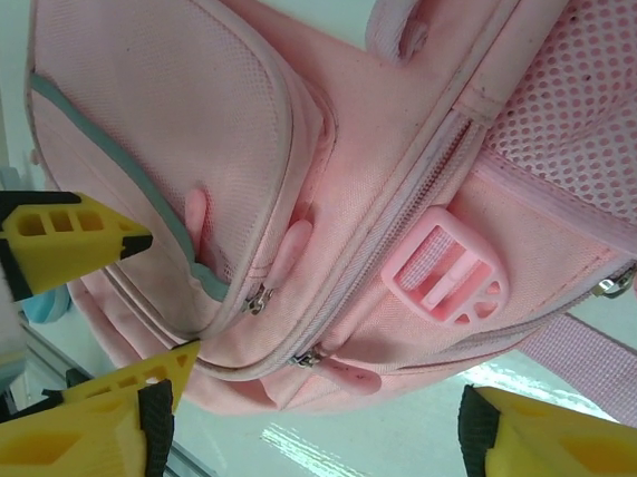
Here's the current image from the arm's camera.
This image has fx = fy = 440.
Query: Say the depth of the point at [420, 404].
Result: roughly 23.2 centimetres
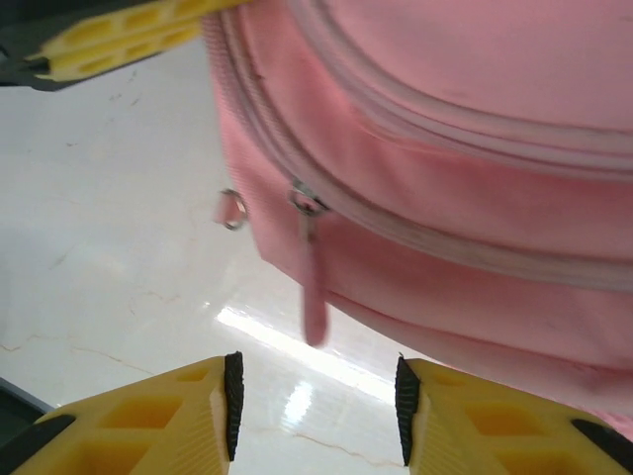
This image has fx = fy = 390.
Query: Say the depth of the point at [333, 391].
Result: roughly 21.6 centimetres
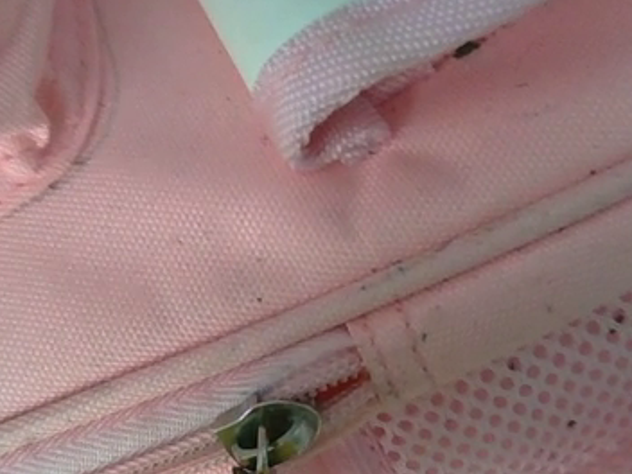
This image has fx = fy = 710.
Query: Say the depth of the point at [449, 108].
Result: roughly 10.2 centimetres
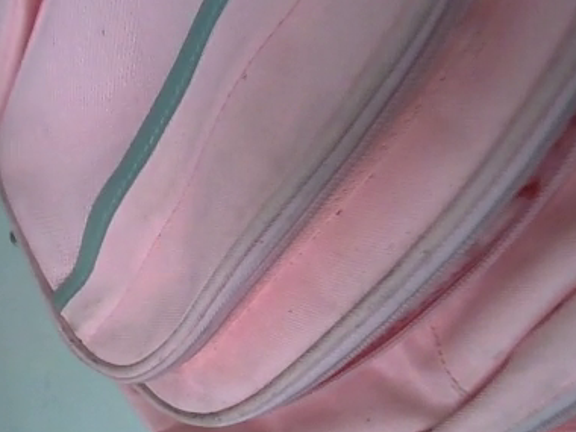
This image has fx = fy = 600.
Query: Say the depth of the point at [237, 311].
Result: roughly 19.0 centimetres
